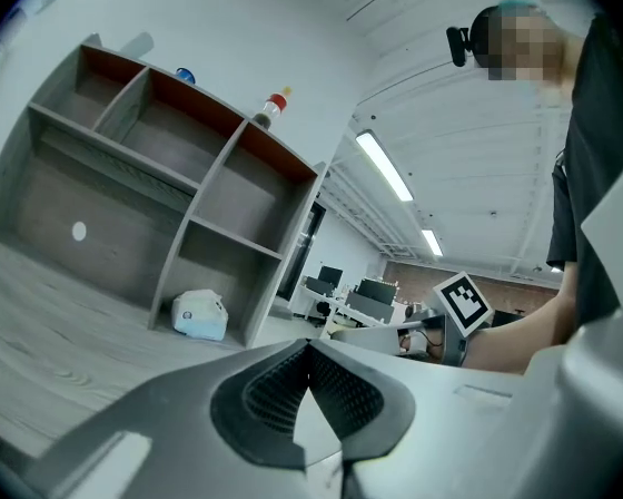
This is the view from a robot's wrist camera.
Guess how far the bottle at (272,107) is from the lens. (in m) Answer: 0.405 m
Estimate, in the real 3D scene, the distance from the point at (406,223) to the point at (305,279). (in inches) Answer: 101.7 in
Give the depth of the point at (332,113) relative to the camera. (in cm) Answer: 65.7 cm
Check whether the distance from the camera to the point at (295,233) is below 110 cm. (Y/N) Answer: Y
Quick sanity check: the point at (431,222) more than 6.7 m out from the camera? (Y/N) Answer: N
